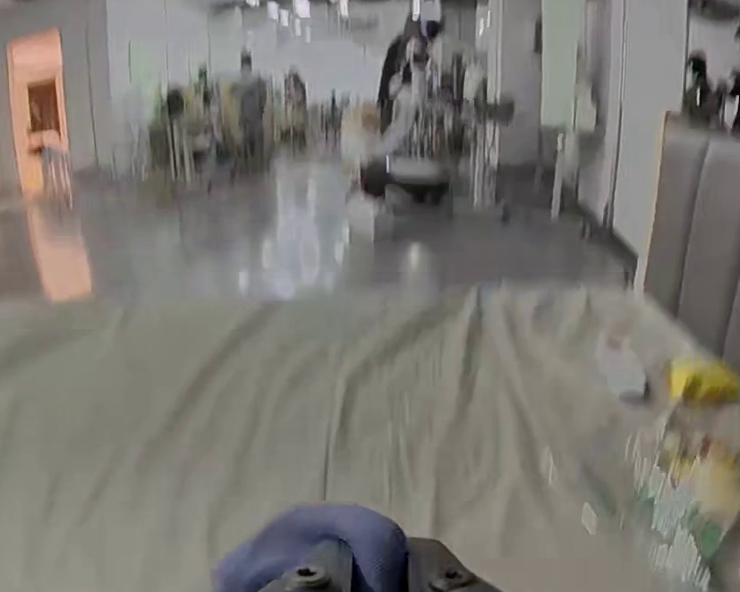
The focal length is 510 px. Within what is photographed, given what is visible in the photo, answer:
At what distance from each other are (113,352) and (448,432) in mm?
575

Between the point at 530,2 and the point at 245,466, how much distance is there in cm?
582.5

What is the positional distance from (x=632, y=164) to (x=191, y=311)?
276.8cm

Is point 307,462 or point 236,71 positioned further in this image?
point 236,71

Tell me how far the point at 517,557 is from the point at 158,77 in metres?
7.451

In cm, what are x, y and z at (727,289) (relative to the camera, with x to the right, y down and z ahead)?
(55.7, -1.9, 66.7)

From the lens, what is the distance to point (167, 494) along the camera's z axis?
0.485 meters

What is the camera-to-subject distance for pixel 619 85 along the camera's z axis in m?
2.878

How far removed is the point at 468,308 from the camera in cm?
92.3

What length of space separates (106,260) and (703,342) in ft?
10.993

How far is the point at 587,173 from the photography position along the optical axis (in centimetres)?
368.2

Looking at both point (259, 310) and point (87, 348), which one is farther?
point (259, 310)

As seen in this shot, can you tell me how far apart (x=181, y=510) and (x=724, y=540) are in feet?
1.792

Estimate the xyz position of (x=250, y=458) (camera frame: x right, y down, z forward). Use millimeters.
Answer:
(-137, 183, 546)

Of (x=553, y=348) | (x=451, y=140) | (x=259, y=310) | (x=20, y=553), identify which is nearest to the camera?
(x=20, y=553)

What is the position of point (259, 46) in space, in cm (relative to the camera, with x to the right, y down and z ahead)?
(-153.5, -346.9, 641.6)

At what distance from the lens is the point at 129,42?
6.096 meters

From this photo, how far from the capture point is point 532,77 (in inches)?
198.86

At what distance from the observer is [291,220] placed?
3774 millimetres

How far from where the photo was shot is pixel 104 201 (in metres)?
5.087

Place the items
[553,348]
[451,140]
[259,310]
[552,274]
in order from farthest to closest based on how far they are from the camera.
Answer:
1. [451,140]
2. [552,274]
3. [259,310]
4. [553,348]

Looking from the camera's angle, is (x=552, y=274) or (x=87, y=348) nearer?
(x=87, y=348)

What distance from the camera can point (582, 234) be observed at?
129.02 inches
